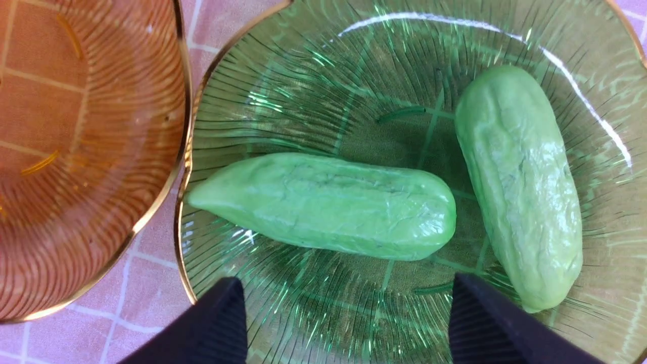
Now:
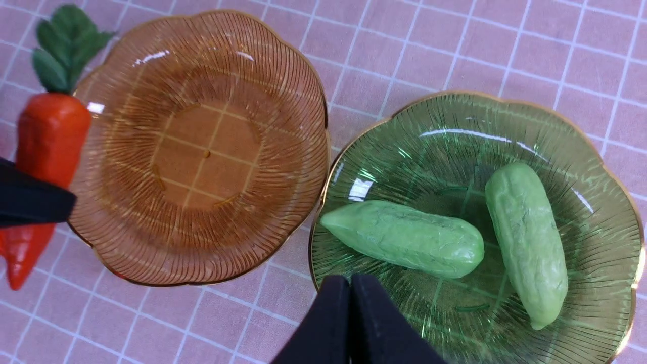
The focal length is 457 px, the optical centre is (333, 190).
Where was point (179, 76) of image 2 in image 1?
out of view
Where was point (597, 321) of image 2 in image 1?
[610, 295]
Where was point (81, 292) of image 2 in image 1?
out of view
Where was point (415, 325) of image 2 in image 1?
[362, 318]
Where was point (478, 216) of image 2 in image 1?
[444, 150]
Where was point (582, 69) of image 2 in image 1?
out of view
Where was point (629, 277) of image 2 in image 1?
out of view
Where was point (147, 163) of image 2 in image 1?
out of view
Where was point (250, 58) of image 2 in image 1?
out of view
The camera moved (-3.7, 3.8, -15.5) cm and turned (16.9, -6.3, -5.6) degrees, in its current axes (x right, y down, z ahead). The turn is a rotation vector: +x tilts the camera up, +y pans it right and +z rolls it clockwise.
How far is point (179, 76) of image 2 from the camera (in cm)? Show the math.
Same point in image 1: out of view, so can't triangulate
Depth: about 44.4 cm
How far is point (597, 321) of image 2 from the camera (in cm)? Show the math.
Same point in image 1: (610, 295)
Lens distortion: small
Without the rotation = (610, 295) rotated by (-16.9, 6.3, 5.6) degrees = (709, 507)
Disparity in y = 507 - 321 = 186 px
Pixels from centre = 507 - 190 = 317 px
Depth = (focal length * move down - pixels from centre * move ahead) / disparity = (457 * 3.8 - 317 * (-15.5)) / 186 = (1736.6 - (-4913.5)) / 186 = 6650.1 / 186 = 35.8 cm
